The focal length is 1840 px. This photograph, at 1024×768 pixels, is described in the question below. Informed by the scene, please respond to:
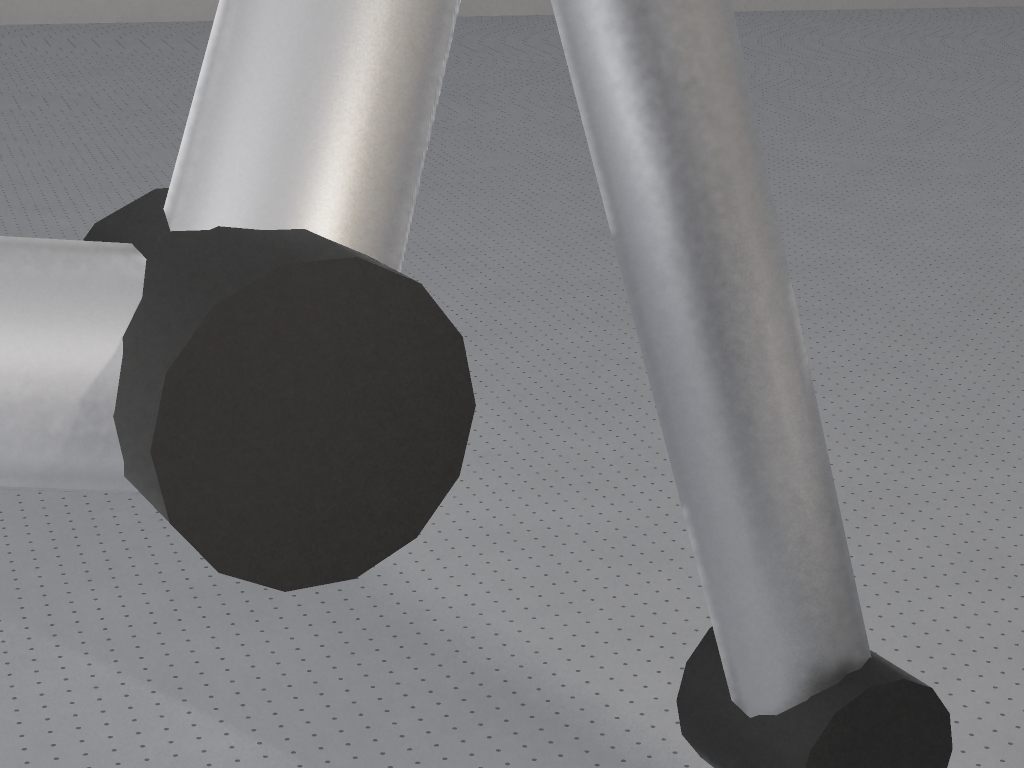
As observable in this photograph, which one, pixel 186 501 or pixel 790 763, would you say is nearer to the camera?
pixel 186 501

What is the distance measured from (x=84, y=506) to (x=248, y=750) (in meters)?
0.272

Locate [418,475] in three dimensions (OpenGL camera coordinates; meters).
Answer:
(-0.015, -0.014, -0.288)

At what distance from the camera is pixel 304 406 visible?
275 mm

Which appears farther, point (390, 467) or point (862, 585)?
point (862, 585)

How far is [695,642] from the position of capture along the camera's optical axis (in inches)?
31.61

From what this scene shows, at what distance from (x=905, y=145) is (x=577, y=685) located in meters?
1.326

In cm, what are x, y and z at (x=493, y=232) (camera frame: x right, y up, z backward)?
(-1.5, 12.7, -153.9)

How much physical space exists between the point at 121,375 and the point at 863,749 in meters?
0.279

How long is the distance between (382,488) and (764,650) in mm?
223

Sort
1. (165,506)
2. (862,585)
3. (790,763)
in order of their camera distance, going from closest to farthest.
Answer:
(165,506) < (790,763) < (862,585)

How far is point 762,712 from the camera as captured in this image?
1.628 feet

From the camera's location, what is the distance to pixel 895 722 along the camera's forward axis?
0.492 meters

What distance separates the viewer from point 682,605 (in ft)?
2.753

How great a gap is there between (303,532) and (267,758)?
439 millimetres

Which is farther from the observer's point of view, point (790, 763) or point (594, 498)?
point (594, 498)

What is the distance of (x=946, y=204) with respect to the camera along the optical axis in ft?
5.532

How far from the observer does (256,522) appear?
276 millimetres

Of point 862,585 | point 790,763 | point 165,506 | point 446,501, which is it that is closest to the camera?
point 165,506

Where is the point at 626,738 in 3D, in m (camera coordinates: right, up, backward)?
(0.045, -0.139, -0.720)

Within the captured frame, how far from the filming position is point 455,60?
251.1 centimetres

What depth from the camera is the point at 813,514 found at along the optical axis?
1.537 feet

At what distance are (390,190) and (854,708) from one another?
0.798ft
